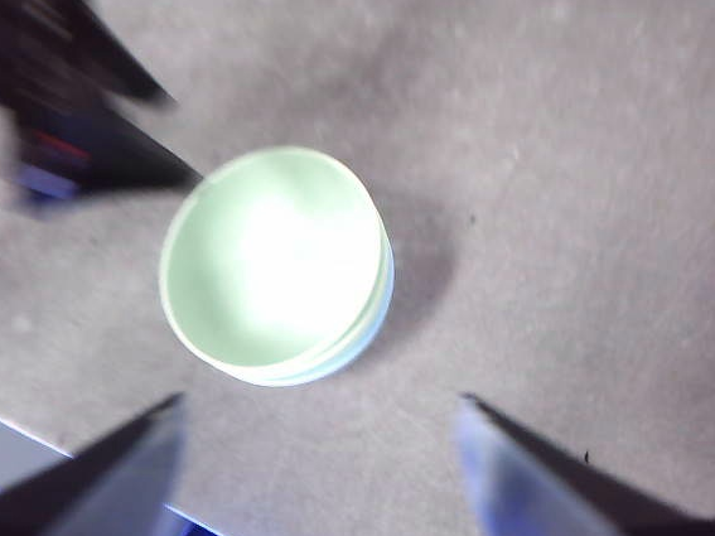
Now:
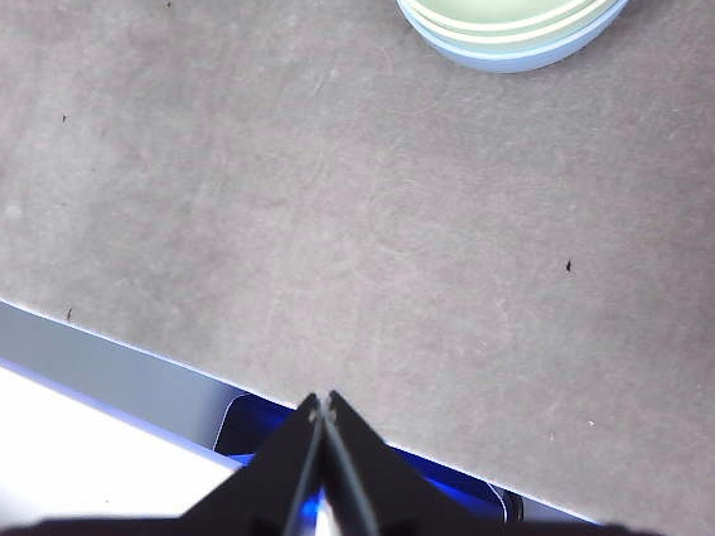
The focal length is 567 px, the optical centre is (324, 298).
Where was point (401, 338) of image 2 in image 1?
[412, 510]
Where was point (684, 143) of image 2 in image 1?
[693, 350]
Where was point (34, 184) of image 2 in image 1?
[50, 300]
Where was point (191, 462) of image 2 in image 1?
out of view
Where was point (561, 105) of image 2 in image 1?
[578, 299]
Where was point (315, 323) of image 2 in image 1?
[323, 482]
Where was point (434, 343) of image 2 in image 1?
[446, 520]
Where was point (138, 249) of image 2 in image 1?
[146, 379]
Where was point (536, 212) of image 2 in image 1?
[553, 397]
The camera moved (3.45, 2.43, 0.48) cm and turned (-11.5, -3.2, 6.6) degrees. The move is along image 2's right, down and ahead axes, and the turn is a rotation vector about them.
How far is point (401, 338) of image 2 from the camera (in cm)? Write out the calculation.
Same point in image 1: (412, 510)
Lens distortion: small
With the camera's turn undone = (412, 510) rotated by (11.5, 3.2, -6.6) degrees = (456, 377)
Shift in x = 456 - 401 = 55 px
Pixels from centre = 456 - 324 = 132 px
Depth = (focal length * move right - pixels from centre * move ahead) / shift = (567 * 3.45 - 132 * 0.48) / 55 = (1956.15 - 63.36) / 55 = 1892.79 / 55 = 34.4 cm
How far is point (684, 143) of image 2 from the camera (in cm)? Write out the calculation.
Same point in image 1: (693, 350)
Lens distortion: small
With the camera's turn undone = (693, 350) rotated by (11.5, 3.2, -6.6) degrees = (741, 189)
Shift in x = 741 - 684 = 57 px
Pixels from centre = 741 - 324 = 417 px
Depth = (focal length * move right - pixels from centre * move ahead) / shift = (567 * 3.45 - 417 * 0.48) / 57 = (1956.15 - 200.16) / 57 = 1755.99 / 57 = 30.8 cm
